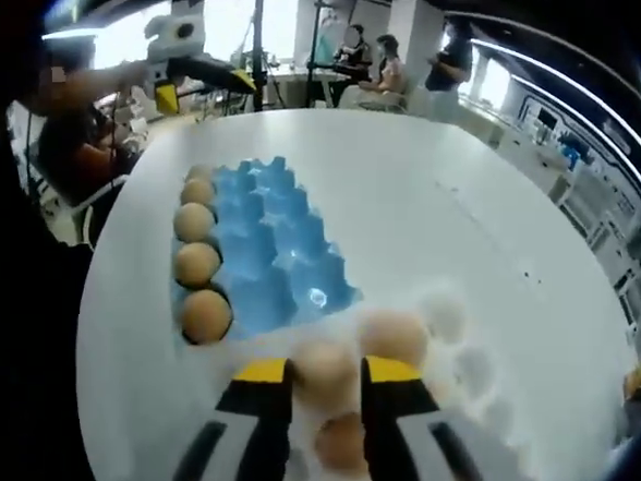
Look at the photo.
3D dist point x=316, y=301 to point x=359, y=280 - 59 millimeters
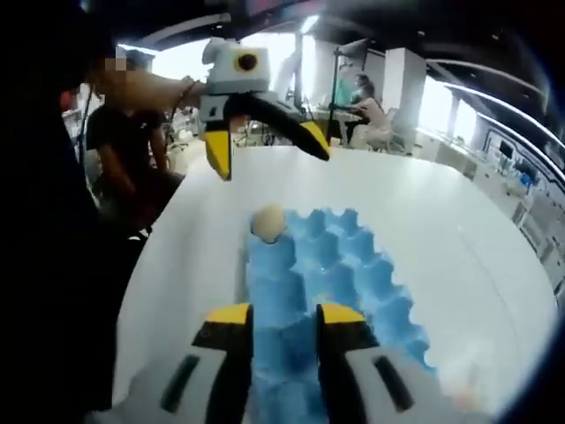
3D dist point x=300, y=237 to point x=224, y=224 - 118 millimeters
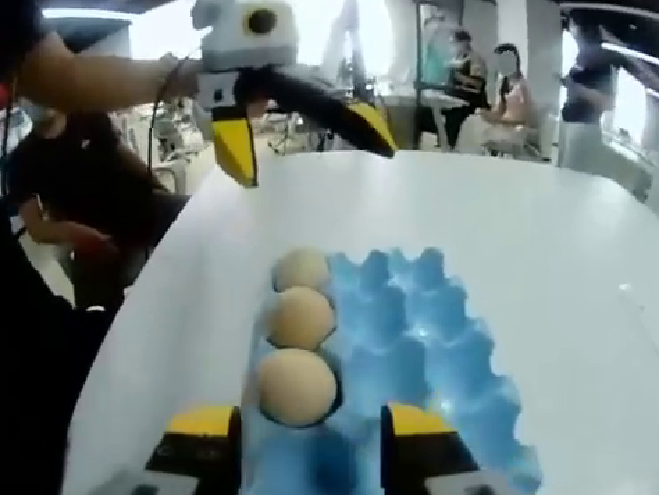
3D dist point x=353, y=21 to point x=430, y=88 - 1126 millimeters
